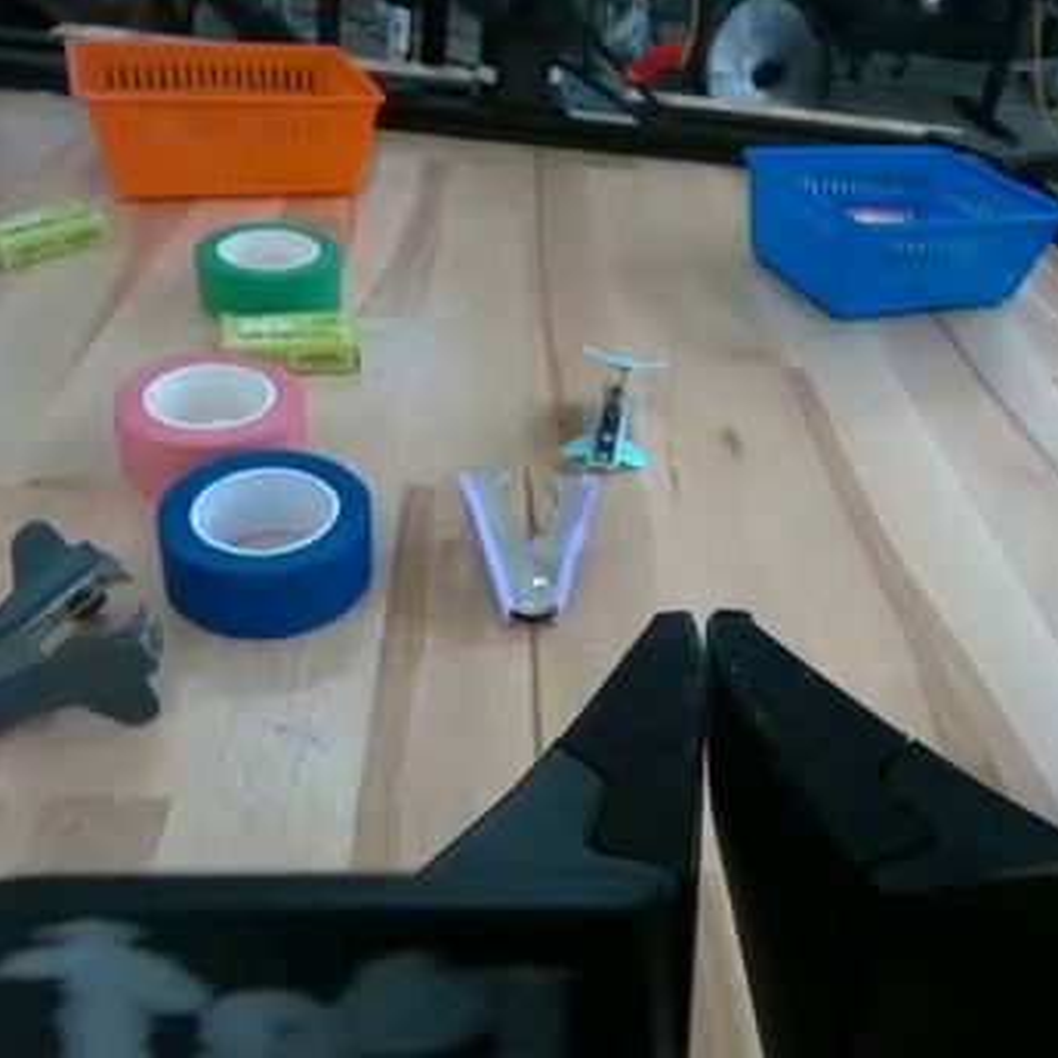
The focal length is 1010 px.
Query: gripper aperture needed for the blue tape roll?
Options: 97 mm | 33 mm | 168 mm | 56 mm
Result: 56 mm
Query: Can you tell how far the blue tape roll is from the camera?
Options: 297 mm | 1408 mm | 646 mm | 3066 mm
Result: 297 mm
